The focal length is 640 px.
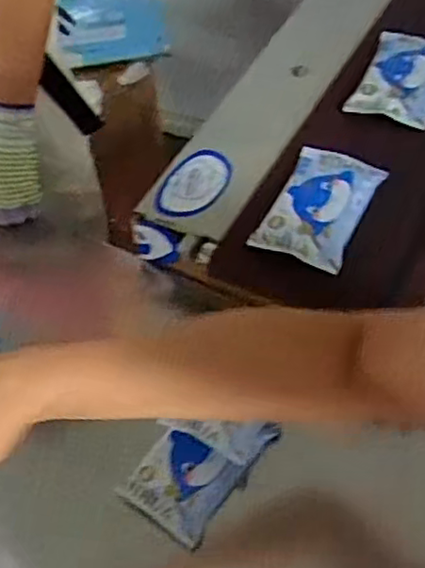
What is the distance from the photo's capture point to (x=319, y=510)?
725 mm

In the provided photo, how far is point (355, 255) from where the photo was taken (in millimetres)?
720

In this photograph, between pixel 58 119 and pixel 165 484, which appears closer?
pixel 165 484

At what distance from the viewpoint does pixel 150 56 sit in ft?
4.232

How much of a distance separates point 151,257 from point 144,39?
0.731 m

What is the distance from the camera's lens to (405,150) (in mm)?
715

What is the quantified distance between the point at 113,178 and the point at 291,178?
77.3cm

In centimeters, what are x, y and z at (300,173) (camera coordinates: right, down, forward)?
(8.8, -11.1, 66.9)

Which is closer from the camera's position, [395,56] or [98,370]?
[98,370]

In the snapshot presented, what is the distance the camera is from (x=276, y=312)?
40.2 cm

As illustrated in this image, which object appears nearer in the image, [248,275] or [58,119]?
[248,275]

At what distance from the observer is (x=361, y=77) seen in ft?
2.453

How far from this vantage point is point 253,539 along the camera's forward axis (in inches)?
28.51

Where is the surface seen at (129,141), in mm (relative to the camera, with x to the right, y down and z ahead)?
(-172, -291, 1342)

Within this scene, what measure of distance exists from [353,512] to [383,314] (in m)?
0.392

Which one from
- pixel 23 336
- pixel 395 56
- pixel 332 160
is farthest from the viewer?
pixel 23 336

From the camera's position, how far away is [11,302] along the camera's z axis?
85.3 cm

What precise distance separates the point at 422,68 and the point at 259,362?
52.0 cm

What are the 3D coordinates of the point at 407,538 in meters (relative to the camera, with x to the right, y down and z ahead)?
(0.219, 0.285, 0.710)

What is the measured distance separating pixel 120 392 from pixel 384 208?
0.476 m

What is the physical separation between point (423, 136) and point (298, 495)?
1.378 feet

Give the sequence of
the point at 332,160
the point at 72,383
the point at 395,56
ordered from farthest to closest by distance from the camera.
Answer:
the point at 395,56 → the point at 332,160 → the point at 72,383

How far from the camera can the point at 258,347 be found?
0.379 meters
